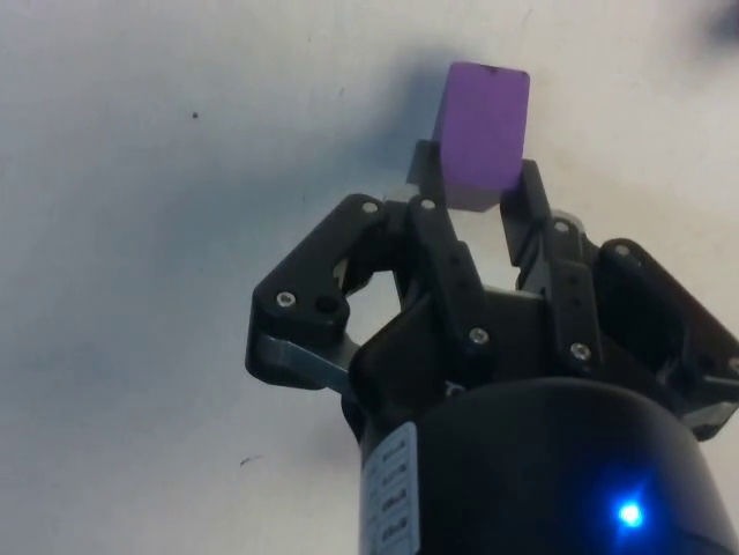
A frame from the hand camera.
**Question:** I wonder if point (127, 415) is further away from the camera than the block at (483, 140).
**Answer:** Yes

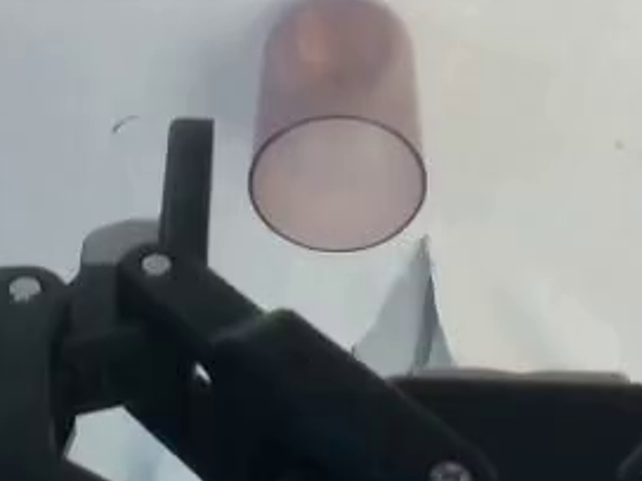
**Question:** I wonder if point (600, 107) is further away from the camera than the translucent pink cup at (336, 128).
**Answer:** Yes

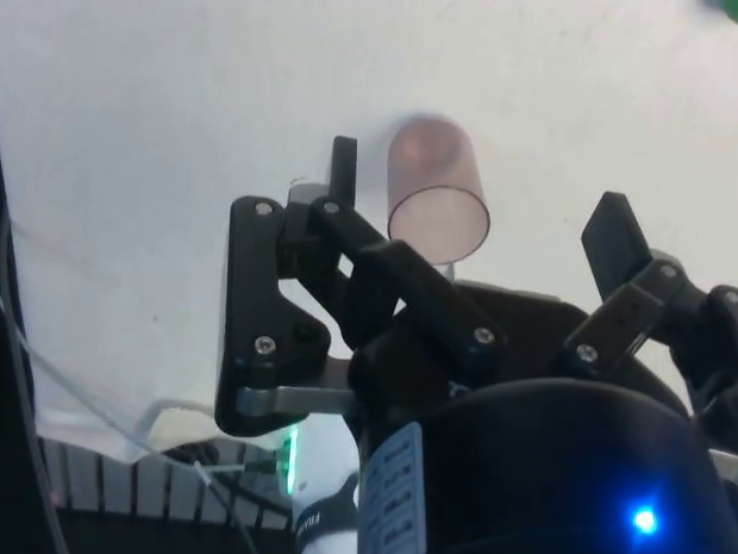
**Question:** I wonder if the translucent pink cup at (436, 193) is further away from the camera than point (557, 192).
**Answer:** No

